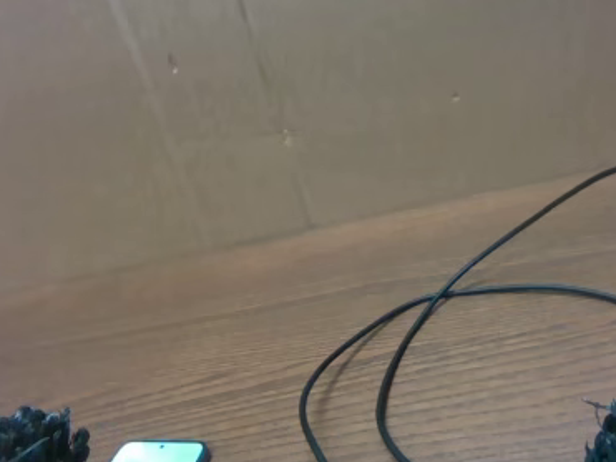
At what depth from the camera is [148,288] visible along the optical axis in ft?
2.145

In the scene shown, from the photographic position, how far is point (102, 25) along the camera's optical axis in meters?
0.613

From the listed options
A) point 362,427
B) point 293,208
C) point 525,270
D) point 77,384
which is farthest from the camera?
point 293,208

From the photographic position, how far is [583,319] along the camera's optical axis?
0.369 m

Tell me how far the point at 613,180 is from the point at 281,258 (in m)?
0.362

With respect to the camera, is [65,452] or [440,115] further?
[440,115]

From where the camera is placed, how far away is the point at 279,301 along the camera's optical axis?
20.84 inches

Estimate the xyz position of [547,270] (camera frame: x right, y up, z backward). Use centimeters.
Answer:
(19.9, -3.2, -43.6)

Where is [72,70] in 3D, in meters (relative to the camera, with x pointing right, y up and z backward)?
(-0.273, 0.186, -0.643)

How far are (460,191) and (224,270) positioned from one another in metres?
0.287

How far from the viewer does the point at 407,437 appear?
0.328 meters

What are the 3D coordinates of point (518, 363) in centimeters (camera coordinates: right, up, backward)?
(14.2, -8.9, -35.3)

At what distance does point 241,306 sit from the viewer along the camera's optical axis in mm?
543

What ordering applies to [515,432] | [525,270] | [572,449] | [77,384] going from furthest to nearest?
[77,384], [525,270], [515,432], [572,449]

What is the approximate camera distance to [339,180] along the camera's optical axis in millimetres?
635

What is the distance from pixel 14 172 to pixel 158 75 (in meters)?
0.253

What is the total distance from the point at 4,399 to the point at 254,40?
43.9cm

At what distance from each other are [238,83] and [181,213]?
0.608 feet

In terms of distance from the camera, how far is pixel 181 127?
2.121 ft

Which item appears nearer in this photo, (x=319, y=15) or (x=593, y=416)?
(x=593, y=416)

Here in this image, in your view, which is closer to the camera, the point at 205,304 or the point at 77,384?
the point at 77,384

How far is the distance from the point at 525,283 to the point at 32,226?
0.641 m

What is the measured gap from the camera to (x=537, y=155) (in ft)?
1.894
